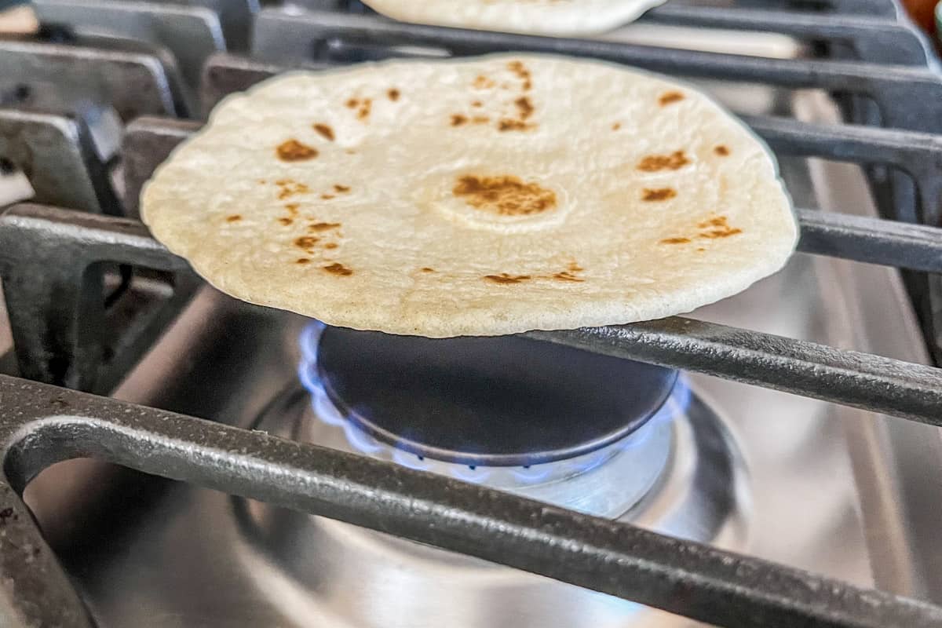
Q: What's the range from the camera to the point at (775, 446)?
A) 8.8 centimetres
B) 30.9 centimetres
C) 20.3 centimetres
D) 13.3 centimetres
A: B
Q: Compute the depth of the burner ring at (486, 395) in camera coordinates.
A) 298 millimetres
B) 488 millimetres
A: A
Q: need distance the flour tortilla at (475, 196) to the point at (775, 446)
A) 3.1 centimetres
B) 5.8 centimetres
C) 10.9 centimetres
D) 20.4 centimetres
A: C
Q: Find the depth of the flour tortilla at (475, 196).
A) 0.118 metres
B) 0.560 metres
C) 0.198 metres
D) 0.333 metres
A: D
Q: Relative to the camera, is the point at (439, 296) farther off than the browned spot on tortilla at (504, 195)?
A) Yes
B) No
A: B
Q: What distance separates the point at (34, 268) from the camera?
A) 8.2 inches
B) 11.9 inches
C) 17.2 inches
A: B
